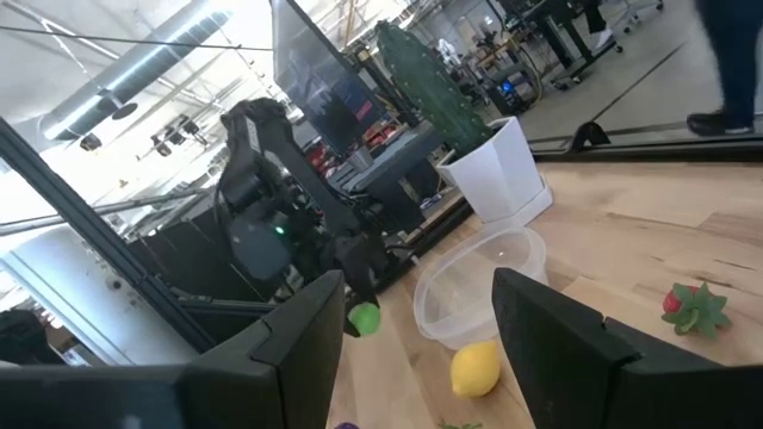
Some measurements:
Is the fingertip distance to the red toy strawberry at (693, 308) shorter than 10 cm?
No.
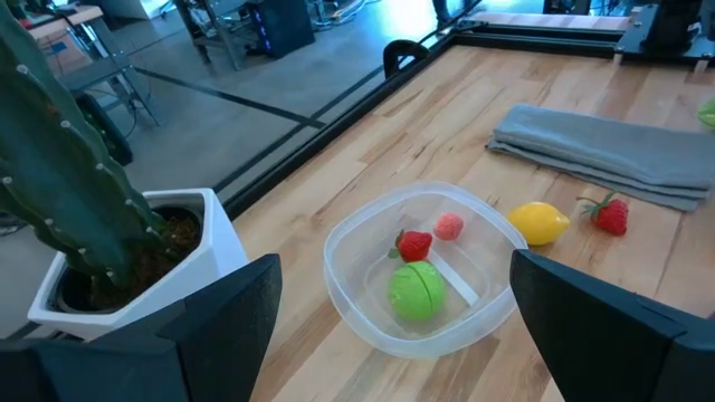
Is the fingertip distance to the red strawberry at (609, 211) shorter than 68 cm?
Yes.
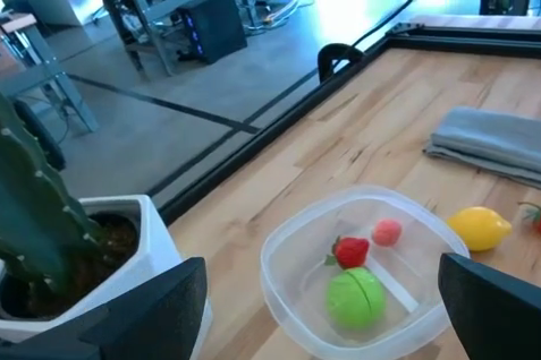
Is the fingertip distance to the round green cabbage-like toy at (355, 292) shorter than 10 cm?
No.
